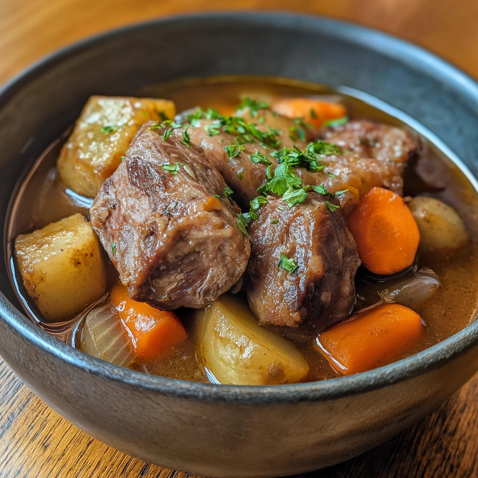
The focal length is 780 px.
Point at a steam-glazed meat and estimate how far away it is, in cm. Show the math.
Position in the image: (329, 177)
Endpoints: (176, 137), (402, 171)
Apparent size = sqrt((402 - 176)^2 + (171 - 137)^2) = 229 px
Real size ≈ 7.9 cm
Depth = focal length * real size / apparent size = 780 * 7.9 / 229 = 26.9 cm
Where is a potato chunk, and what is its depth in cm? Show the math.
Position in the image: (104, 138)
Endpoints: (63, 182), (145, 98)
Apparent size = sqrt((145 - 63)^2 + (182 - 98)^2) = 117 px
Real size ≈ 4.3 cm
Depth = focal length * real size / apparent size = 780 * 4.3 / 117 = 28.7 cm
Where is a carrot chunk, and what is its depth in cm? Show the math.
Position in the image: (370, 339)
Endpoints: (323, 355), (421, 321)
Apparent size = sqrt((421 - 323)^2 + (355 - 321)^2) = 104 px
Real size ≈ 3.3 cm
Depth = focal length * real size / apparent size = 780 * 3.3 / 104 = 24.8 cm
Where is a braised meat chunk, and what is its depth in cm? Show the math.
Position in the image: (169, 224)
Endpoints: (133, 140), (205, 305)
Apparent size = sqrt((205 - 133)^2 + (305 - 140)^2) = 180 px
Real size ≈ 5.3 cm
Depth = focal length * real size / apparent size = 780 * 5.3 / 180 = 23.0 cm
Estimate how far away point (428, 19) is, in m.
0.41
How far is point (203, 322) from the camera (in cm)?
24.5
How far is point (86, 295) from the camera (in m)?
0.26
